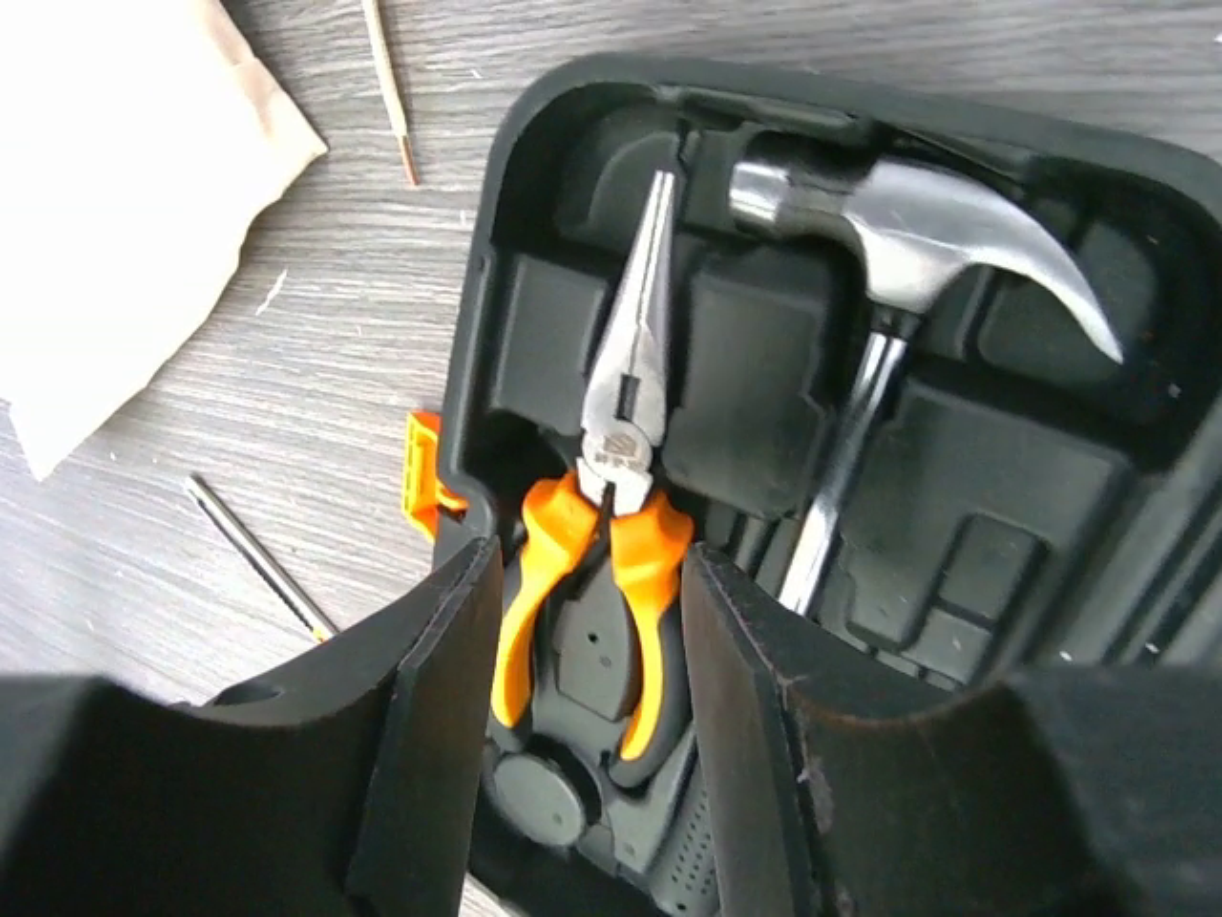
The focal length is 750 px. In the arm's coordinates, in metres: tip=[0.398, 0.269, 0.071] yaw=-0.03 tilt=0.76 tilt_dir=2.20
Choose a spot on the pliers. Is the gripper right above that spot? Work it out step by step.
Pliers: pixel (625, 390)
Spot straight below the gripper: (666, 504)
Gap right in the picture ≈ -0.008 m
Gap up in the picture ≈ 0.028 m
Picture right, in the arm's axes = (cos(yaw), sin(yaw)) = (cos(-0.03), sin(-0.03)) = (1.000, -0.030)
Picture up, in the arm's axes = (-sin(yaw), cos(yaw)) = (0.030, 1.000)
Move = gap right × picture right + gap up × picture up = -0.008 × (1.000, -0.030) + 0.028 × (0.030, 1.000) = (-0.007, 0.028) m
Target = tip + move = (0.398, 0.269) + (-0.007, 0.028) = (0.391, 0.297) m
Length of the move = √((-0.007)² + 0.028²) = 0.029 m
Lined up (within 0.02 m)? 0.029 ≥ 0.02, so no
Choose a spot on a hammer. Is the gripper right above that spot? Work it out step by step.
Hammer: pixel (919, 224)
Spot straight below the gripper: (666, 504)
Gap right in the picture ≈ 0.050 m
Gap up in the picture ≈ 0.063 m
Picture right, in the arm's axes = (cos(yaw), sin(yaw)) = (cos(-0.03), sin(-0.03)) = (1.000, -0.030)
Picture up, in the arm's axes = (-sin(yaw), cos(yaw)) = (0.030, 1.000)
Move = gap right × picture right + gap up × picture up = 0.050 × (1.000, -0.030) + 0.063 × (0.030, 1.000) = (0.052, 0.061) m
Target = tip + move = (0.398, 0.269) + (0.052, 0.061) = (0.450, 0.330) m
Length of the move = √(0.052² + 0.061²) = 0.080 m
Lined up (within 0.02 m)? 0.080 ≥ 0.02, so no
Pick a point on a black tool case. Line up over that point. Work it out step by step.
Black tool case: pixel (1033, 520)
Spot straight below the gripper: (666, 504)
Gap right in the picture ≈ 0.075 m
Gap up in the picture ≈ 0.010 m (measured in the arm's xy plane; from this camera angle, the point appears below the landing spot)
Picture right, in the arm's axes = (cos(yaw), sin(yaw)) = (cos(-0.03), sin(-0.03)) = (1.000, -0.030)
Picture up, in the arm's axes = (-sin(yaw), cos(yaw)) = (0.030, 1.000)
Move = gap right × picture right + gap up × picture up = 0.075 × (1.000, -0.030) + 0.010 × (0.030, 1.000) = (0.075, 0.008) m
Target = tip + move = (0.398, 0.269) + (0.075, 0.008) = (0.473, 0.277) m
Length of the move = √(0.075² + 0.008²) = 0.075 m
Lined up before moving (within 0.02 m)? 0.075 ≥ 0.02, so no
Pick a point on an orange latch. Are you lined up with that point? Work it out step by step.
Orange latch: pixel (422, 428)
Spot straight below the gripper: (666, 504)
Gap right in the picture ≈ -0.089 m
Gap up in the picture ≈ 0.004 m
Picture right, in the arm's axes = (cos(yaw), sin(yaw)) = (cos(-0.03), sin(-0.03)) = (1.000, -0.030)
Picture up, in the arm's axes = (-sin(yaw), cos(yaw)) = (0.030, 1.000)
Move = gap right × picture right + gap up × picture up = -0.089 × (1.000, -0.030) + 0.004 × (0.030, 1.000) = (-0.089, 0.007) m
Target = tip + move = (0.398, 0.269) + (-0.089, 0.007) = (0.309, 0.276) m
Length of the move = √((-0.089)² + 0.007²) = 0.089 m
Lined up (within 0.02 m)? 0.089 ≥ 0.02, so no
